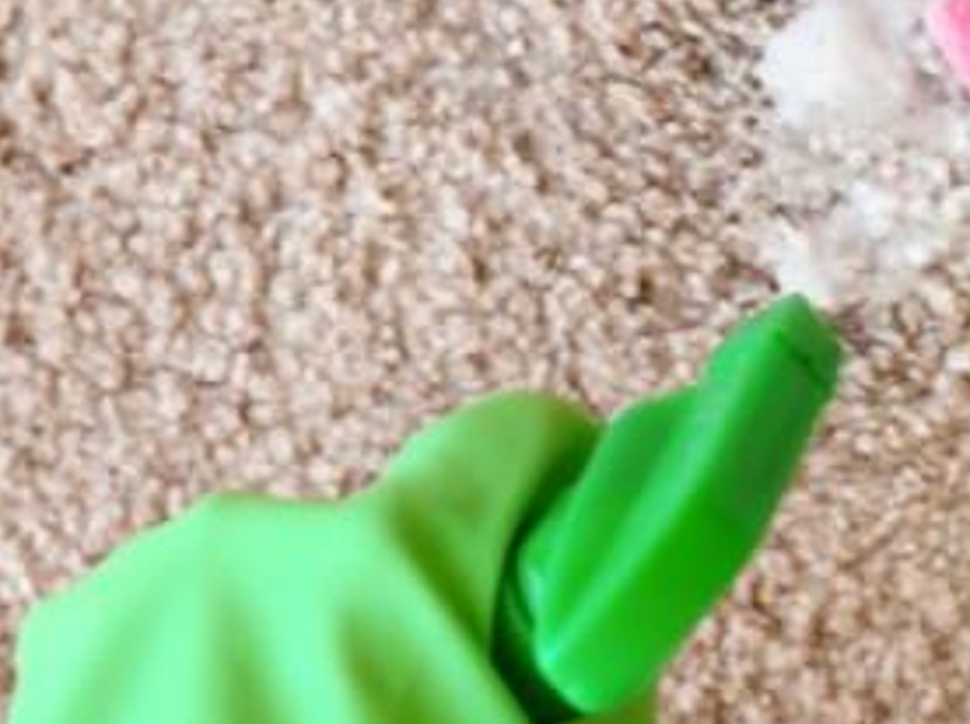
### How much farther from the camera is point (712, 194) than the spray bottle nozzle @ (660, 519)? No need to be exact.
approx. 17 centimeters

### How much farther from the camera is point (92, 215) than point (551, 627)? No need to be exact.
approx. 17 centimeters

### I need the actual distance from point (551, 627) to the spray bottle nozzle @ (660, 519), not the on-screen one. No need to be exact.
approx. 3 centimeters

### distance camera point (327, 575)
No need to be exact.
approx. 55 centimeters

